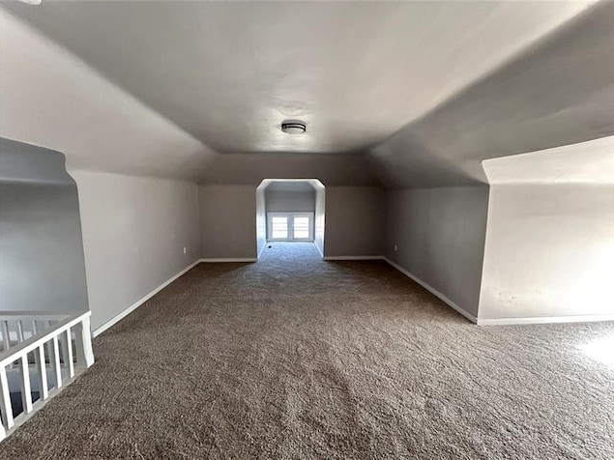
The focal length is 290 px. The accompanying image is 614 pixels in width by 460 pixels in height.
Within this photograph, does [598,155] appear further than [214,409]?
Yes

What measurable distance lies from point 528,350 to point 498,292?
63 centimetres

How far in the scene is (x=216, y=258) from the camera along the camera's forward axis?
233 inches

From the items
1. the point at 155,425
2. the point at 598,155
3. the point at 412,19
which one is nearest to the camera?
the point at 412,19

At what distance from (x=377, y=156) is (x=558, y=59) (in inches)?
120

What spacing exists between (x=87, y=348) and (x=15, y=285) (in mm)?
1520

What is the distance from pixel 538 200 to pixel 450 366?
198 cm

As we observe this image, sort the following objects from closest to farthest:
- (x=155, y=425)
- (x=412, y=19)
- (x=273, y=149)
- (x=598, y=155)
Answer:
(x=412, y=19), (x=155, y=425), (x=598, y=155), (x=273, y=149)

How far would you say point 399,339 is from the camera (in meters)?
2.86

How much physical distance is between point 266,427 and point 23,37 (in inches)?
90.5

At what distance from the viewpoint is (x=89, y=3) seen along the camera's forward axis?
1044 mm

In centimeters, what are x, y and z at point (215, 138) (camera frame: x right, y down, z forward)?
(-110, -110, 351)

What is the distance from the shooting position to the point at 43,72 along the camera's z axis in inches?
57.5

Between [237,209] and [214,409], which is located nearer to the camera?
[214,409]

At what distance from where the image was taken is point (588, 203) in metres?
3.08

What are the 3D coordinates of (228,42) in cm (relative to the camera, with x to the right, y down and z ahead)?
(-35, -84, 131)

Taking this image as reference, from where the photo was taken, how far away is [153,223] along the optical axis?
4.01 metres

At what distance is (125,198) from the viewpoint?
3.37 metres

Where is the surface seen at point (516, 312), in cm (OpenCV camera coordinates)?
(229, 90, 319)

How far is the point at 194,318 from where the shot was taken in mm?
3297

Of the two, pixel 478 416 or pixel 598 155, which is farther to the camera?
pixel 598 155

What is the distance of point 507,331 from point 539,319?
527 millimetres

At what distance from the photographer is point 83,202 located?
2.72m
